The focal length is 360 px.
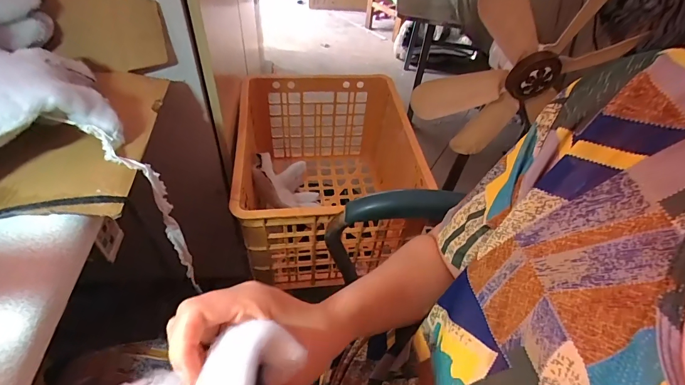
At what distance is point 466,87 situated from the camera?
74.9 centimetres

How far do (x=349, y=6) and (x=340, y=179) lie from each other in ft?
6.677

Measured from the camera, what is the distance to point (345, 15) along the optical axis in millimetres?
2638

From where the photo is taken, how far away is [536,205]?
0.245 metres

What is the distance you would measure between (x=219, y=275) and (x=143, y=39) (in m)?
0.795

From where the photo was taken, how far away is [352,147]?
43.48 inches

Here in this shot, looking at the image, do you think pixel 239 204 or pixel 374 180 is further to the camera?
pixel 374 180

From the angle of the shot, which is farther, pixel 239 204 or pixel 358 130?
pixel 358 130

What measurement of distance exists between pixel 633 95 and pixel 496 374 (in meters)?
0.200

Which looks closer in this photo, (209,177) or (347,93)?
(209,177)

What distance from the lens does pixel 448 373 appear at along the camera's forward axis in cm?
28.6

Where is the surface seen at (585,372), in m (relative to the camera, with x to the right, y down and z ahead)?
(0.139, 0.102, 0.205)

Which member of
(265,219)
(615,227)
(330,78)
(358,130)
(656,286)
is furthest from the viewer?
(358,130)

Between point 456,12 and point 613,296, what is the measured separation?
130.6 centimetres

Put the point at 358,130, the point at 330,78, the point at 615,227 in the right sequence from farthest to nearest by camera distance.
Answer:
the point at 358,130
the point at 330,78
the point at 615,227

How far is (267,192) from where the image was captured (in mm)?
858

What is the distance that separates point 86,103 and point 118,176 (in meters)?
0.082

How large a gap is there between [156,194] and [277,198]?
1.487 feet

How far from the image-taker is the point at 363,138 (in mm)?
1086

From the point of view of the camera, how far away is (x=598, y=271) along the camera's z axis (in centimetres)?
20.7

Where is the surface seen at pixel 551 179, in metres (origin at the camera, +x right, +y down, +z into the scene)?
(0.139, -0.009, 0.238)

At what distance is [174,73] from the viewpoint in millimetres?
537

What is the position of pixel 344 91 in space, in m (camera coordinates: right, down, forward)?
(0.004, -0.266, 0.948)
